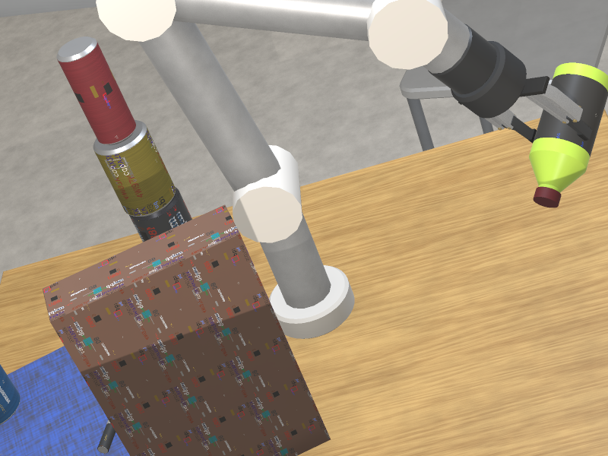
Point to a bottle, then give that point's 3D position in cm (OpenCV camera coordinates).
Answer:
(561,141), at (29.5, -9.9, 138.4)

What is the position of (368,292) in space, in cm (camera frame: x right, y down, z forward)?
(8.4, 8.3, 155.7)

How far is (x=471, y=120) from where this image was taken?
3357mm

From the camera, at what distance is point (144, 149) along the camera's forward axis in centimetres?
153.7

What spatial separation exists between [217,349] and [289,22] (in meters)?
0.349

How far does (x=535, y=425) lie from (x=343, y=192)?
0.551m

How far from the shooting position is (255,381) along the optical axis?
4.262ft

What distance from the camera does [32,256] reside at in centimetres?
351.3

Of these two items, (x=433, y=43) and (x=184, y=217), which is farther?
(x=184, y=217)

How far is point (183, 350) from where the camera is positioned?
4.094ft

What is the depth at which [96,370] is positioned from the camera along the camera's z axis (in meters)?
1.227

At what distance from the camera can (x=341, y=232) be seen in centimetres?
167.2

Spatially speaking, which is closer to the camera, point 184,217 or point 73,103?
point 184,217

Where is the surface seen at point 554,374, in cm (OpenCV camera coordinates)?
(28.0, 16.4, 135.0)

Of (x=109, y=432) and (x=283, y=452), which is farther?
(x=109, y=432)

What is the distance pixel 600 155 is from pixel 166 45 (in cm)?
65.2

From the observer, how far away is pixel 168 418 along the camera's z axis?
128.8 centimetres

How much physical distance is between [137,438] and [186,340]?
0.435 feet
